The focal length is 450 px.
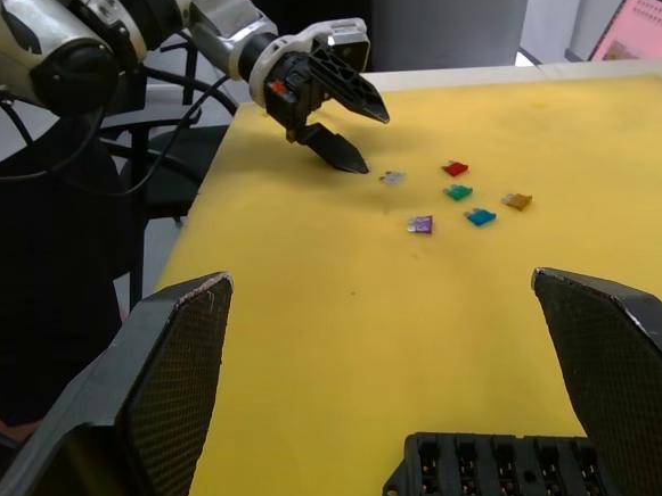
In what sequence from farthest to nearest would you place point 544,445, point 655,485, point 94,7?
point 94,7, point 544,445, point 655,485

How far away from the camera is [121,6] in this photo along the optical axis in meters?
0.36

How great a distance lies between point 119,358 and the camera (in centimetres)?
6.5

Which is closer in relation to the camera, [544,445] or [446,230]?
[544,445]

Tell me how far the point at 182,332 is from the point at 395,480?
0.553 feet

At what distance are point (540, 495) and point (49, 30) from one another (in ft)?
1.36

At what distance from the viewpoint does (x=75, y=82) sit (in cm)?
34.1

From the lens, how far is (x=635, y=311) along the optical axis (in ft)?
0.23

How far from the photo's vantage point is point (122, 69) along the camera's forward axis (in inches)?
15.07

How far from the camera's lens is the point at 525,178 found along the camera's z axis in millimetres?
406

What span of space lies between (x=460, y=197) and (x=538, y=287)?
0.973ft

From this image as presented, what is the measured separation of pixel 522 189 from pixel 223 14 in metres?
0.32

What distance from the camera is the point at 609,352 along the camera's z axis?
7.5 cm

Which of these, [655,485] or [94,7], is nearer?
[655,485]

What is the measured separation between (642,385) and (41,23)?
16.08 inches

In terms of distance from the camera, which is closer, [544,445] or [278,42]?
[544,445]

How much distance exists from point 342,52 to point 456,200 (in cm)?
17.2

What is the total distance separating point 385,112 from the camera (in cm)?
38.5

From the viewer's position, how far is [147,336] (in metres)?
0.07

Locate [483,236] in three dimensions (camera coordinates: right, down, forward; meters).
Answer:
(0.119, -0.009, 0.347)

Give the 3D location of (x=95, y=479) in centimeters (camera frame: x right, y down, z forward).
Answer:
(-3.0, 3.0, 5.8)

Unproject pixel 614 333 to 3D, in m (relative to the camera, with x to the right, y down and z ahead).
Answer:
(0.047, 0.014, 0.073)

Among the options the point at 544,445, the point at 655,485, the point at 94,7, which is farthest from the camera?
the point at 94,7
